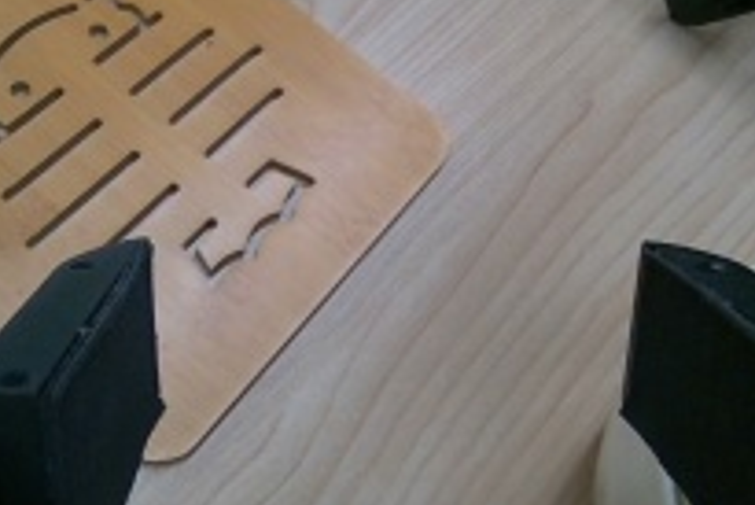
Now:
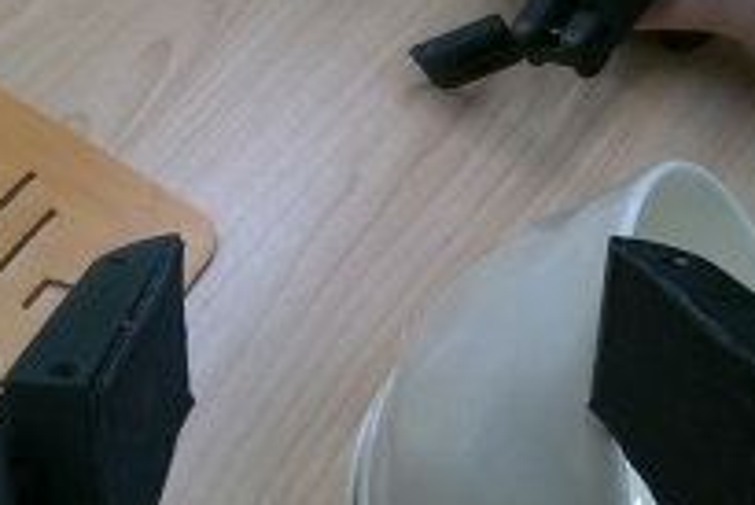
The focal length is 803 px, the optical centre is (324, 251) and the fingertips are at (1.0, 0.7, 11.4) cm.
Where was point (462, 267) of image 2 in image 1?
[697, 217]
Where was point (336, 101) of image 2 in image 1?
[571, 22]
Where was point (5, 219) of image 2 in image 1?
[229, 90]
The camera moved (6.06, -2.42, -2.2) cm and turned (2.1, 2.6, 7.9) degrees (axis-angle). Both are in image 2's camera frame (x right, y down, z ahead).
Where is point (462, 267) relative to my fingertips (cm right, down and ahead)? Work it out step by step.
Match in image 1: (697, 217)
Lens distortion: small
Without the rotation = (697, 217) rotated by (-2.1, -2.6, -7.9) degrees = (647, 199)
Shift in x = 647 − 462 = 185 px
Pixels from centre = 647 − 324 = 323 px
Depth = (focal length × move right − pixels from centre × move ahead) ÷ shift = (803 × 6.06 − 323 × (-2.2)) ÷ 185 = (4866.18 − (-710.6)) ÷ 185 = 5576.78 ÷ 185 = 30.1 cm
Right of the camera = (x − centre x) × depth ÷ focal length = (462 − 324) × 30.1 ÷ 803 = 5.2 cm
Down from the camera = (y − centre y) × depth ÷ focal length = (267 − 251) × 30.1 ÷ 803 = 0.6 cm
From the fingertips = (right, down, depth) − fingertips = (5.2, 0.6, 30.1) − (1.0, 0.7, 11.4) = (4.2, -0.1, 18.7) cm
Between the fingers? no
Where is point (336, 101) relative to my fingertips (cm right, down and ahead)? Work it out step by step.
Match in image 1: (571, 22)
Lens distortion: small
Without the rotation = (571, 22) rotated by (-2.1, -2.6, -7.9) degrees = (499, 27)
Shift in x = 499 − 336 = 163 px
Pixels from centre = 499 − 324 = 175 px
Depth = (focal length × move right − pixels from centre × move ahead) ÷ shift = (803 × 6.06 − 175 × (-2.2)) ÷ 163 = (4866.18 − (-385)) ÷ 163 = 5251.18 ÷ 163 = 32.2 cm
Right of the camera = (x − centre x) × depth ÷ focal length = (336 − 324) × 32.2 ÷ 803 = 0.5 cm
Down from the camera = (y − centre y) × depth ÷ focal length = (101 − 251) × 32.2 ÷ 803 = -6.0 cm
From the fingertips = (right, down, depth) − fingertips = (0.5, -6.0, 32.2) − (1.0, 0.7, 11.4) = (-0.5, -6.7, 20.8) cm
Between the fingers? no
